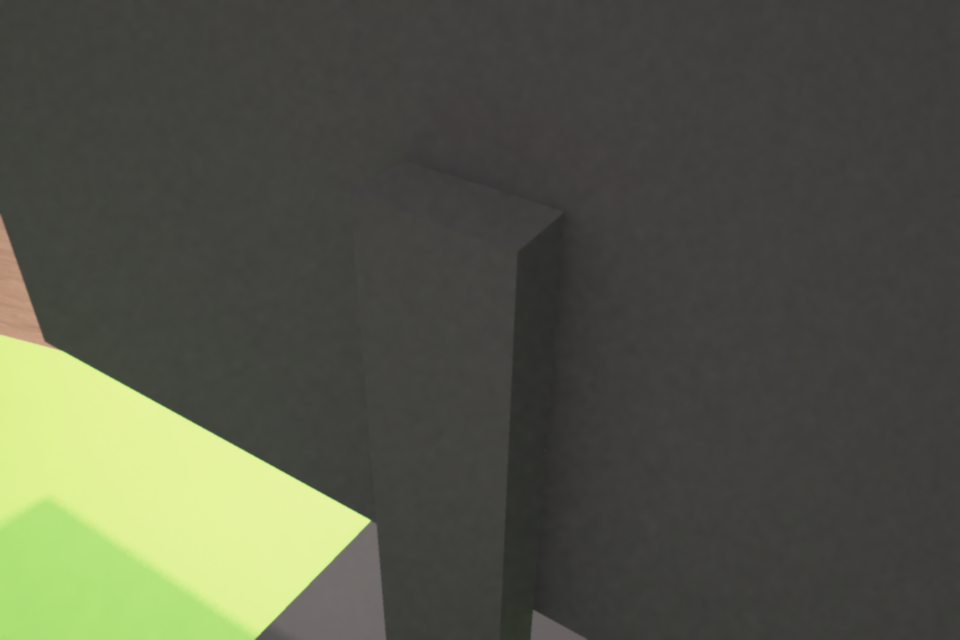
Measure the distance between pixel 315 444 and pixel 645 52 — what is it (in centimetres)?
23.3

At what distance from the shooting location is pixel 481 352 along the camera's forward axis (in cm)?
25.2

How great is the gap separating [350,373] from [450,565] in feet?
0.26

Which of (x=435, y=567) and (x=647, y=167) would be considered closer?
(x=647, y=167)

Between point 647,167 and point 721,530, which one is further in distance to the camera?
point 721,530

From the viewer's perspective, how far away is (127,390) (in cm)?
60.4

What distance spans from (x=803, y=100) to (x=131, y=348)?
1.119 ft

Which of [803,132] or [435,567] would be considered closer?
[803,132]

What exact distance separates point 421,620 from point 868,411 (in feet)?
0.65

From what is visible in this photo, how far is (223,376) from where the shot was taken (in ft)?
1.29

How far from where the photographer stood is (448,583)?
324 mm

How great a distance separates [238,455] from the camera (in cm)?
55.6

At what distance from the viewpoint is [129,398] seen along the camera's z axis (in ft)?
1.96

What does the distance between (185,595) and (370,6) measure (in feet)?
1.14

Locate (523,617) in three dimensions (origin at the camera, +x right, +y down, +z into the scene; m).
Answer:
(0.017, 0.114, 0.340)

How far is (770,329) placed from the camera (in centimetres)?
22.7

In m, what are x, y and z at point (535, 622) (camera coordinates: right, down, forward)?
(0.028, 0.153, 0.450)

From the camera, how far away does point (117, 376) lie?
454 mm

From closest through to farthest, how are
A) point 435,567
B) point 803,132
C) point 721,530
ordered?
point 803,132
point 721,530
point 435,567

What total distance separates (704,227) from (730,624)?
0.14 meters

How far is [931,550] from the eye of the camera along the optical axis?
233 mm

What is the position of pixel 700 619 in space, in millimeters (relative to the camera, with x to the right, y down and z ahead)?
(74, 100, 298)

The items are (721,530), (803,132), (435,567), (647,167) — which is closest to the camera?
(803,132)
